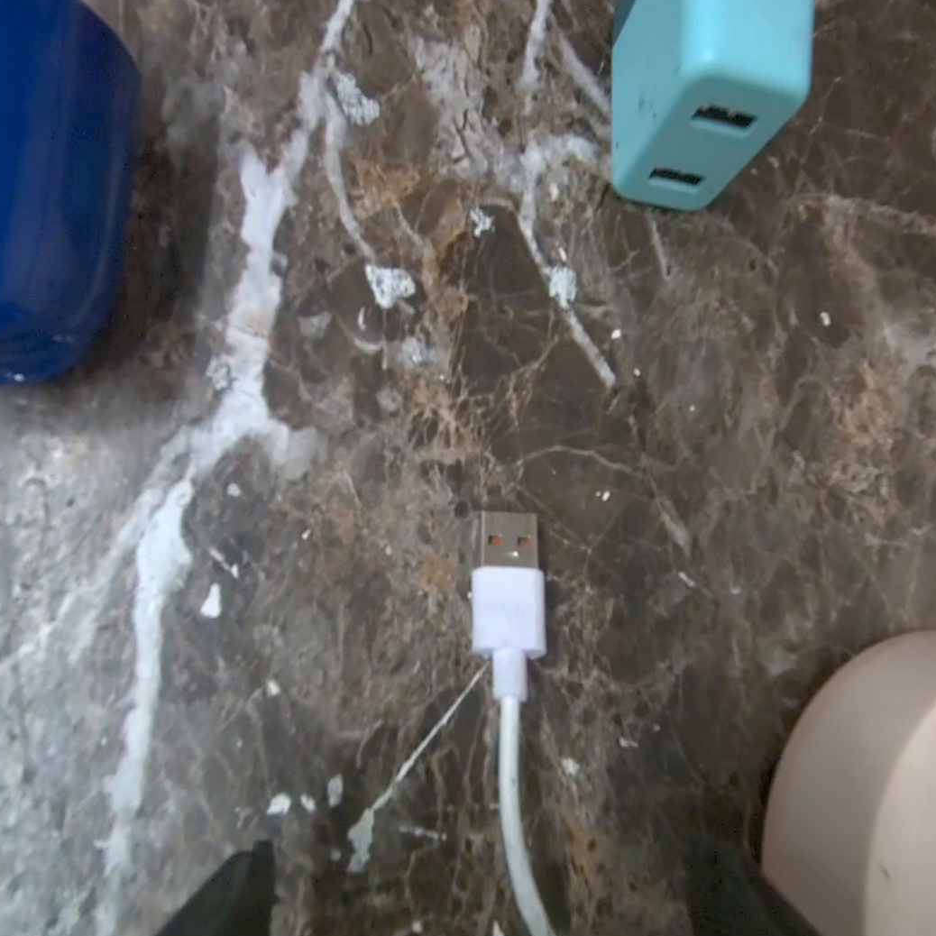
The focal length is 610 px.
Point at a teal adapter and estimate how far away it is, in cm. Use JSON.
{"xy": [714, 59], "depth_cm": 10.8}
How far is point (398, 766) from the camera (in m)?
0.122
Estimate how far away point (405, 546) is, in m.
0.127
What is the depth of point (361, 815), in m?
0.120
